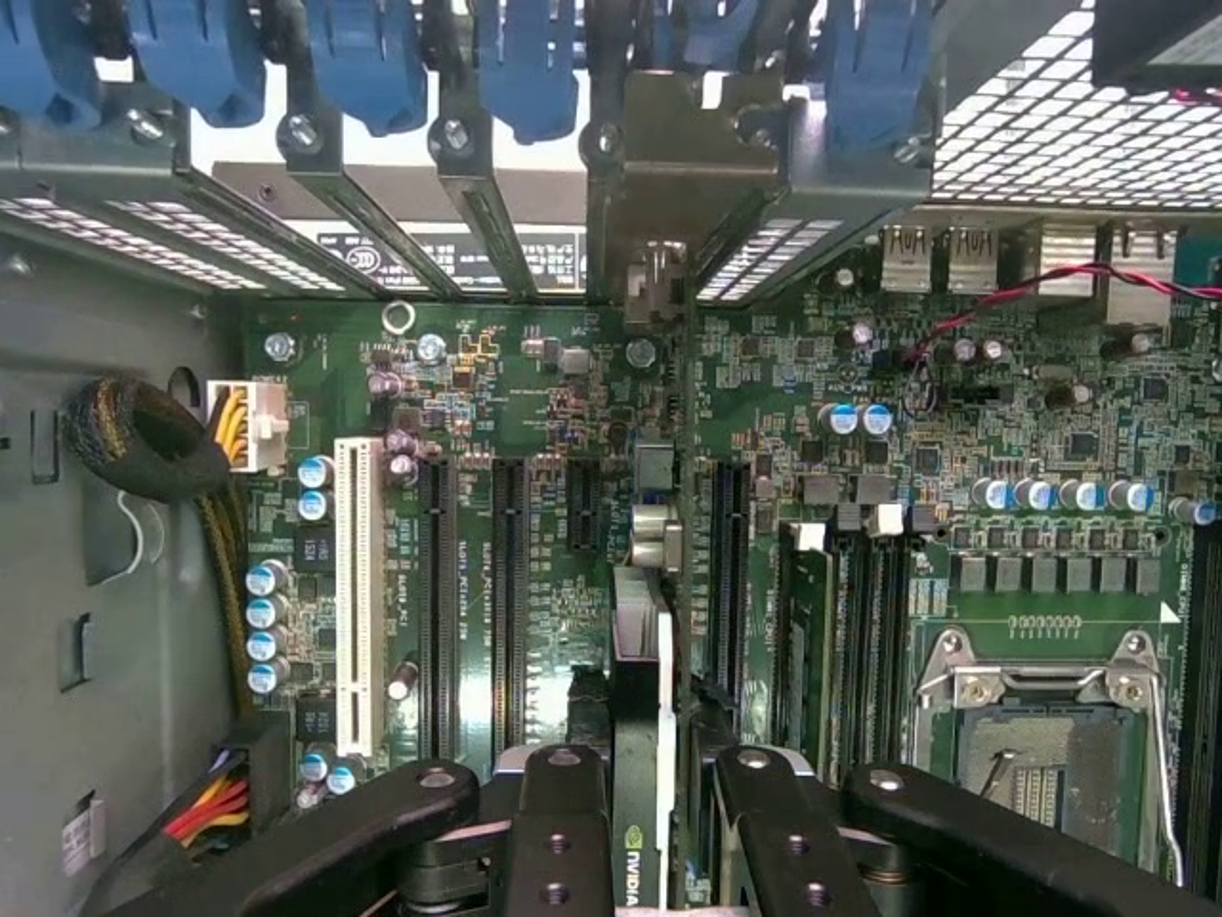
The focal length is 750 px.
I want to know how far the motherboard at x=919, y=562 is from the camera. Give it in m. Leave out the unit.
0.217
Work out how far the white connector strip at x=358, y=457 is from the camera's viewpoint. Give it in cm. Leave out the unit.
19.9
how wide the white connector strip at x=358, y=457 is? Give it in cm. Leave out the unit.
1.3
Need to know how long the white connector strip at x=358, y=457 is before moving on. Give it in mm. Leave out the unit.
85
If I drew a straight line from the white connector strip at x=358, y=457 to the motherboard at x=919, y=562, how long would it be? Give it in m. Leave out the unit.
0.160
